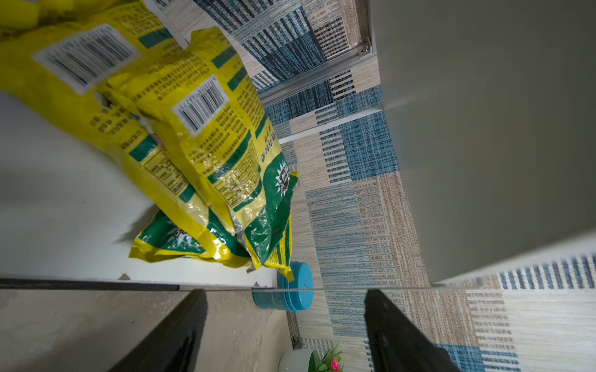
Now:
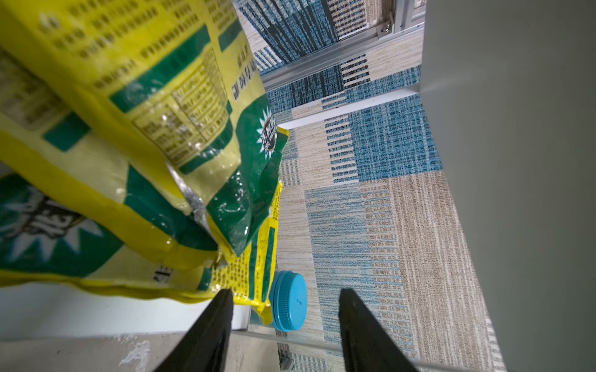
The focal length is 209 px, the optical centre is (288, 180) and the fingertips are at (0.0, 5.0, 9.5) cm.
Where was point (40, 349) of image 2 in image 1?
[122, 318]
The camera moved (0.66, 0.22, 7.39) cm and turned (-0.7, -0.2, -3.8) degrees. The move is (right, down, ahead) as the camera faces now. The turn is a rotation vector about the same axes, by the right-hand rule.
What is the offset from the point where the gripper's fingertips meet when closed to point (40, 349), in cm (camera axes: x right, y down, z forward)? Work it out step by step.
Match in image 1: (122, 318)
Lens distortion: small
Without the rotation = (122, 318) rotated by (0.7, 0.2, 3.8) degrees = (116, 303)
Disparity in x = 116 - 40 = 76 px
Pixels from centre = 116 - 288 = -172 px
Depth = (focal length * move right - pixels from centre * move ahead) / disparity = (209 * 0.66 - (-172) * 7.39) / 76 = (137.94 - (-1271.08)) / 76 = 1409.02 / 76 = 18.5 cm
Right of the camera ~ -22.0 cm
Down from the camera ~ 14.1 cm
From the fingertips = (right, down, depth) - fingertips = (-22.0, 14.1, 18.5) - (0.0, 5.0, 9.5) = (-22.0, 9.1, 9.0) cm
Between the fingers? no
